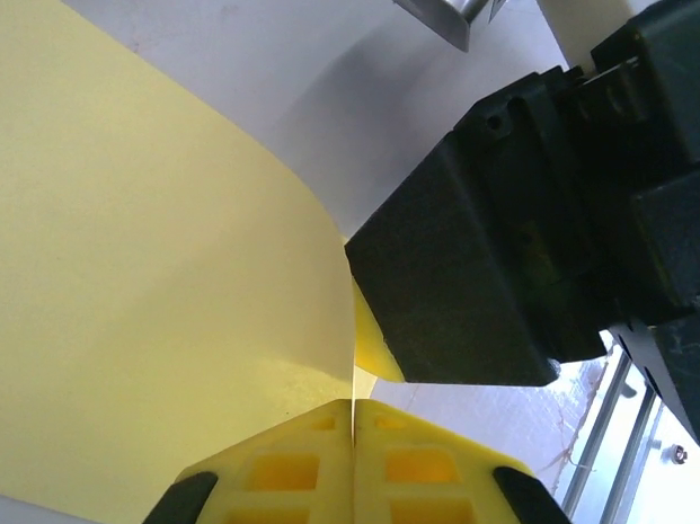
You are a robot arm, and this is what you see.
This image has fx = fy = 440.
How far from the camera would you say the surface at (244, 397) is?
roughly 12.8 cm
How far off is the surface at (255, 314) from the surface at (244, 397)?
roughly 2.4 cm
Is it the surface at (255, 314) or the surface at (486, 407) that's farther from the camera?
the surface at (486, 407)
